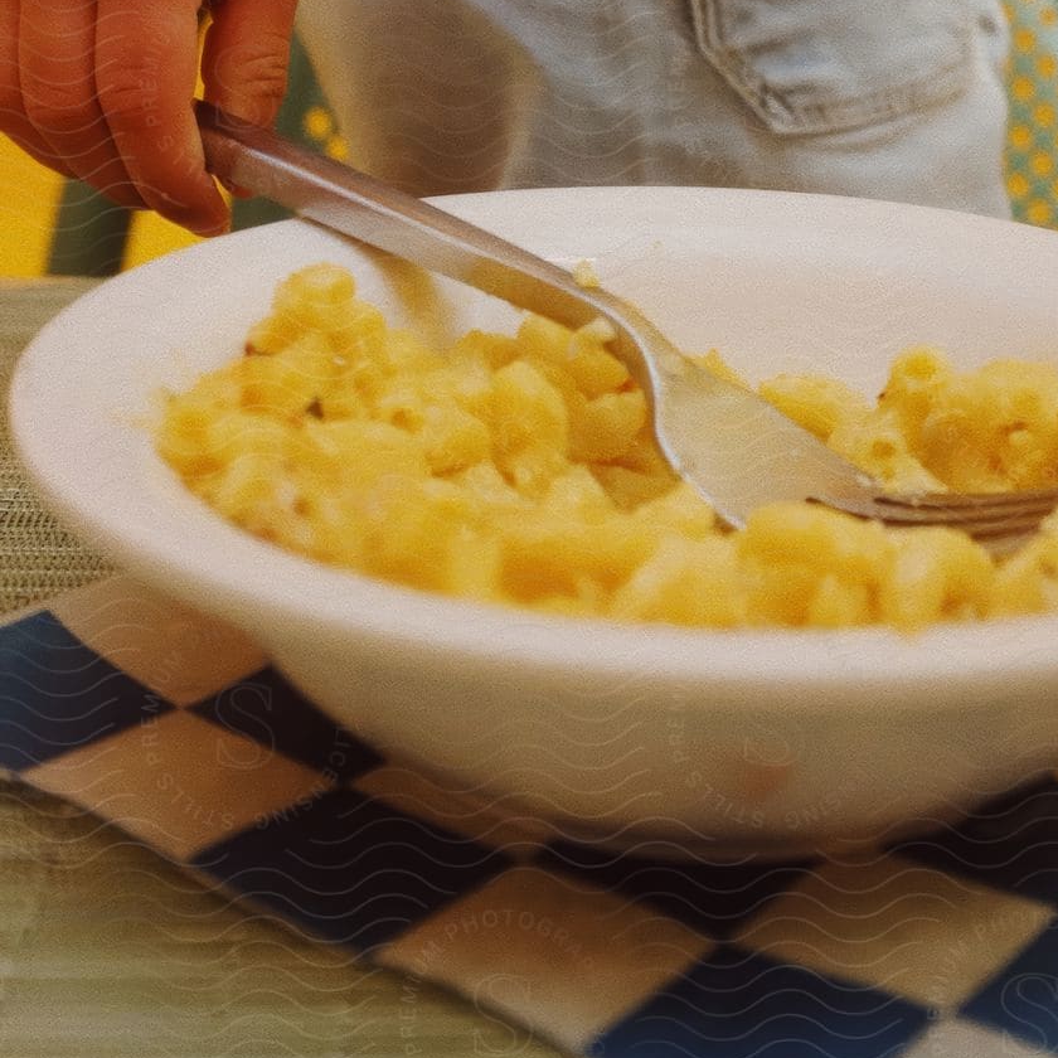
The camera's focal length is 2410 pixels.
The fork handle at (x=413, y=231) is how far from the camera?
(A) 396 mm (B) 734 mm

A

Give me the range from the camera to the metal fork at (x=671, y=379).
(A) 264 mm (B) 536 mm (C) 376 mm (D) 185 mm

C

